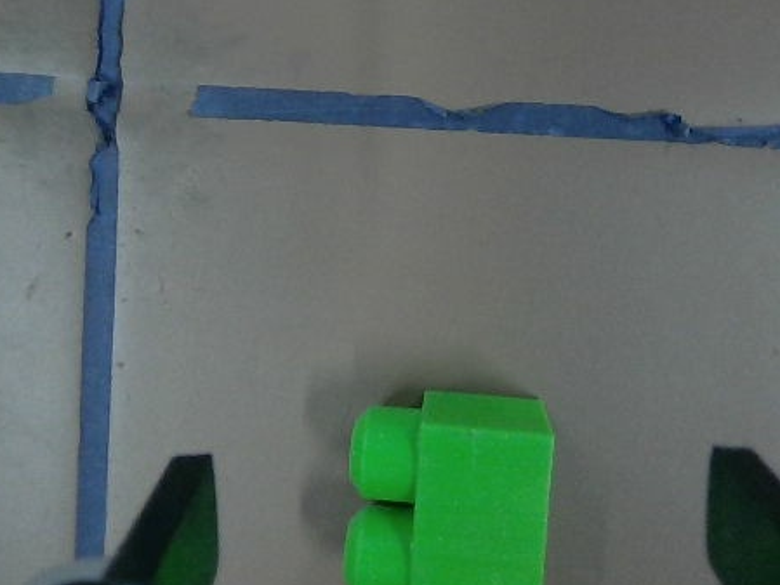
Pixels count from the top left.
**distance left right from fingers to the green block (mm)? Digits only. Count right as positive.**
+6

**Distance the end effector must still advance to draw level with the green block (mm)? Digits only.**
64

